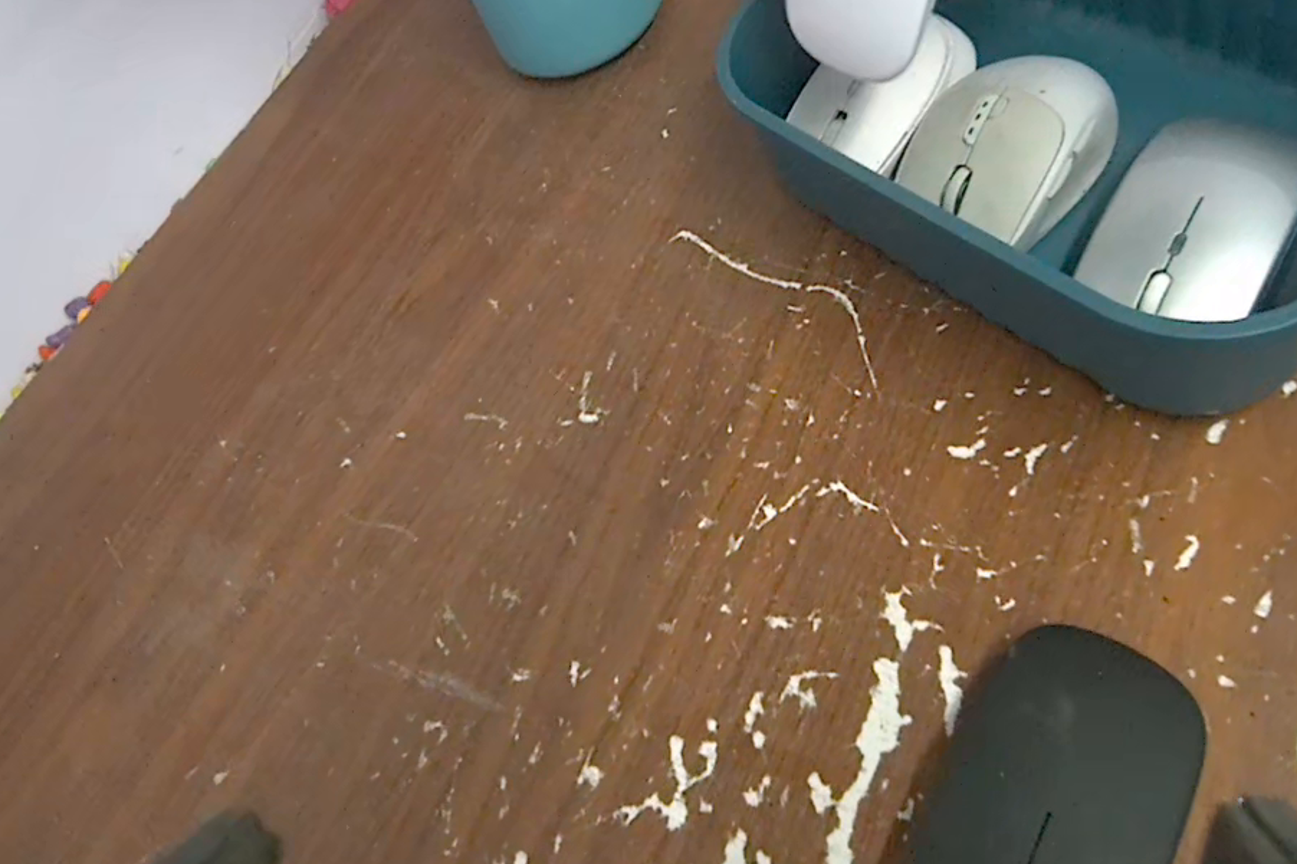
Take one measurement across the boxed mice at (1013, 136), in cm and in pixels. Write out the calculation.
True size: about 6.2 cm
Edge pixels: (941, 96), (1093, 180)
Apparent size = sqrt((1093 - 941)^2 + (180 - 96)^2) = 174 px
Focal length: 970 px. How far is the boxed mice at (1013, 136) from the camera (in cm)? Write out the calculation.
Depth = focal length * true size / apparent size = 970 * 6.2 / 174 = 34.6 cm
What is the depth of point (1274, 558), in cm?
28.5
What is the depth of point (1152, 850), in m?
0.239
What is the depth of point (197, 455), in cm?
44.5
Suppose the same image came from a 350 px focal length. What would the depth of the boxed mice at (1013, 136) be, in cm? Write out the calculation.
Depth = focal length * true size / apparent size = 350 * 6.2 / 174 = 12.5 cm
